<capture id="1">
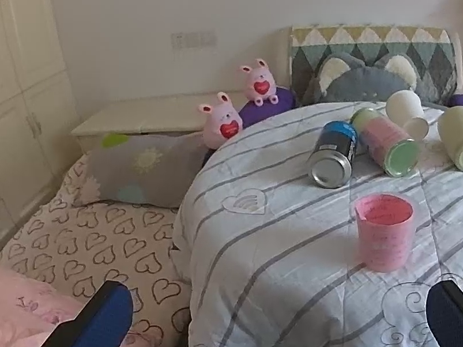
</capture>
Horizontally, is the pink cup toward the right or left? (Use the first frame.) right
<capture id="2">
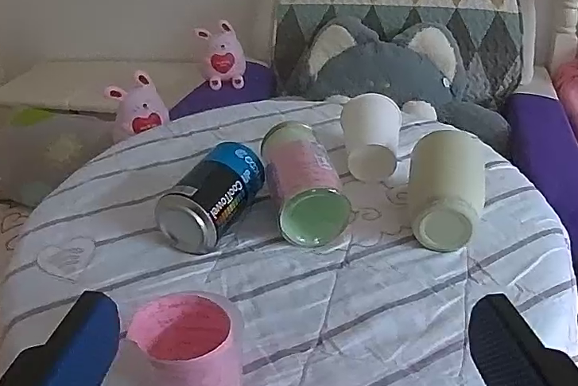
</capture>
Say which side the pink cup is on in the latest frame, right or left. left
